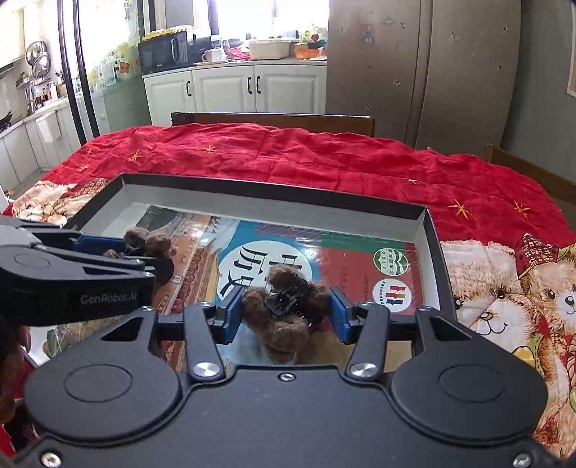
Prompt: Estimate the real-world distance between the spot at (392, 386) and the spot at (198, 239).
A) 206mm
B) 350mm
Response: A)

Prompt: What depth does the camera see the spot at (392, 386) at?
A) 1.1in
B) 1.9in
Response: B)

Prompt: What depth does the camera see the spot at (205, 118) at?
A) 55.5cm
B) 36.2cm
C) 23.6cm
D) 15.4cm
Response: A)

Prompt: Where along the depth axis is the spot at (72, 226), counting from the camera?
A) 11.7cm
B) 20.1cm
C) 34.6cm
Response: B)

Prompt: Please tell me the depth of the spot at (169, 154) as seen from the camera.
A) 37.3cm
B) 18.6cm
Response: A)

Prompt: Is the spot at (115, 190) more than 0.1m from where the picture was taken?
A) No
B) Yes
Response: B)

